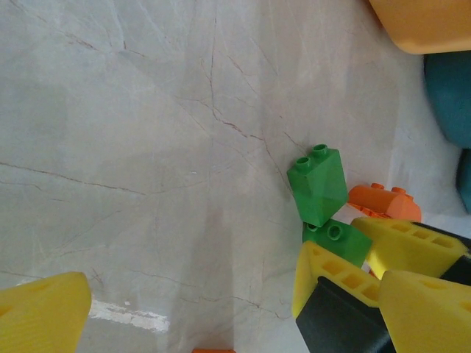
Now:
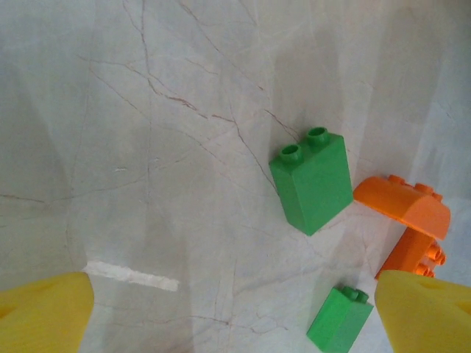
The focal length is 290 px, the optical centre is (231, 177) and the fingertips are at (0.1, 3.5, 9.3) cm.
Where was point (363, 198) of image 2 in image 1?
[354, 200]
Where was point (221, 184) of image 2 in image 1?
[255, 186]
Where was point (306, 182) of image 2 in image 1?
[316, 183]
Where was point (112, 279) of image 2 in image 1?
[181, 259]
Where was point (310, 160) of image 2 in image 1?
[317, 167]
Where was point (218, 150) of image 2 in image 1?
[254, 160]
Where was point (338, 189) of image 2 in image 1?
[338, 190]
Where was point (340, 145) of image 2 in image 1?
[337, 157]
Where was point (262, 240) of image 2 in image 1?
[283, 233]
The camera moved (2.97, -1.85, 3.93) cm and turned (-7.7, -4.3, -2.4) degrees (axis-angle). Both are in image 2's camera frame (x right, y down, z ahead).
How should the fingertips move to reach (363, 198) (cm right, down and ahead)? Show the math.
Match in image 1: (354, 200)
Lens distortion: small
Corrected for the turn = (354, 200) rotated by (7.7, 4.3, 2.4) degrees = (380, 167)
Shift in y = 167 - 198 = -31 px
Pixels from centre = 167 - 177 = -10 px
Depth = (focal length × move down - pixels from centre × move ahead) / shift = (290 × (-1.85) - (-10) × 3.93) / (-31) = (-536.5 - (-39.3)) / (-31) = -497.2 / (-31) = 16.0 cm
Right of the camera = (x - centre x) × depth / focal length = (363 - 231) × 16.0 / 290 = 7.3 cm
Down from the camera = (y - centre y) × depth / focal length = (198 - 177) × 16.0 / 290 = 1.2 cm
Offset = (right, down, depth) - fingertips = (7.3, 1.2, 16.0) - (0.1, 3.5, 9.3) = (7.2, -2.3, 6.7) cm
Would closing now pinch that exact spot? no
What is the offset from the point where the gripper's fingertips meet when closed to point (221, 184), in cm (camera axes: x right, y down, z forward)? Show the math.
Match in image 1: (255, 186)
Lens distortion: small
Corrected for the turn = (255, 186) rotated by (7.7, 4.3, 2.4) degrees = (278, 148)
Shift in x = 278 - 221 = 57 px
Pixels from centre = 278 - 231 = 47 px
Depth = (focal length × move right - pixels from centre × move ahead) / shift = (290 × 2.97 - 47 × 3.93) / 57 = (861.3 - 184.71) / 57 = 676.59 / 57 = 11.9 cm
Right of the camera = (x - centre x) × depth / focal length = (221 - 231) × 11.9 / 290 = -0.4 cm
Down from the camera = (y - centre y) × depth / focal length = (184 - 177) × 11.9 / 290 = 0.3 cm
Offset = (right, down, depth) - fingertips = (-0.4, 0.3, 11.9) - (0.1, 3.5, 9.3) = (-0.5, -3.2, 2.6) cm
Would closing now pinch that exact spot? no
